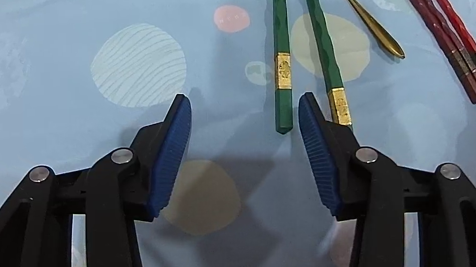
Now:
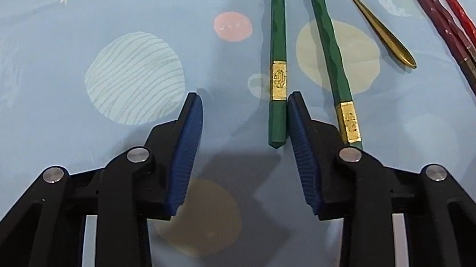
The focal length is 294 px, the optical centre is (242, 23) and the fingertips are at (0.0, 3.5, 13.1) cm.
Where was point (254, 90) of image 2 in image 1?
[251, 76]
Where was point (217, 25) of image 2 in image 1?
[217, 18]
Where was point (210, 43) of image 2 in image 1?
[210, 35]
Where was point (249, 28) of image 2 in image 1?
[247, 20]
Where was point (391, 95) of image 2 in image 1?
[380, 83]
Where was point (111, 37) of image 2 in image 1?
[116, 28]
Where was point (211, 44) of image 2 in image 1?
[211, 36]
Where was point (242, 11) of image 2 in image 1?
[240, 4]
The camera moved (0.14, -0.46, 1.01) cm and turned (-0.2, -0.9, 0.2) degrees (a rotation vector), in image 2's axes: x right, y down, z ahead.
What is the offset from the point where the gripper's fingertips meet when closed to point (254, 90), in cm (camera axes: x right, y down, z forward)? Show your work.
In image 1: (251, 76)
Lens distortion: small
Corrected for the turn = (251, 76) rotated by (0.2, 0.9, -0.2) degrees = (256, 75)
Shift in y = 75 - 90 = -15 px
Pixels from centre = 75 - 23 = 52 px
Depth = (focal length × move down - pixels from centre × move ahead) / shift = (294 × (-0.46) - 52 × 1.01) / (-15) = (-135.24 - 52.52) / (-15) = -187.76 / (-15) = 12.5 cm
Right of the camera = (x - centre x) × depth / focal length = (254 - 242) × 12.5 / 294 = 0.5 cm
Down from the camera = (y - centre y) × depth / focal length = (90 - 23) × 12.5 / 294 = 2.8 cm
From the fingertips = (right, down, depth) - fingertips = (0.5, 2.8, 12.5) - (0.0, 3.5, 13.1) = (0.5, -0.7, -0.6) cm
Between the fingers? yes
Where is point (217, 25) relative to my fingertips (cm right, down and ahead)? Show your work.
In image 1: (217, 18)
Lens distortion: small
Corrected for the turn = (217, 18) rotated by (0.2, 0.9, -0.2) degrees = (222, 17)
Shift in y = 17 - 25 = -8 px, too small to triangulate
Depth by eye ≈ 15.1 cm
Right of the camera = (x - centre x) × depth / focal length = (217 - 242) × 15.1 / 294 = -1.3 cm
Down from the camera = (y - centre y) × depth / focal length = (25 - 23) × 15.1 / 294 = 0.1 cm
From the fingertips = (right, down, depth) - fingertips = (-1.3, 0.1, 15.1) - (0.0, 3.5, 13.1) = (-1.3, -3.4, 2.0) cm
Between the fingers? no
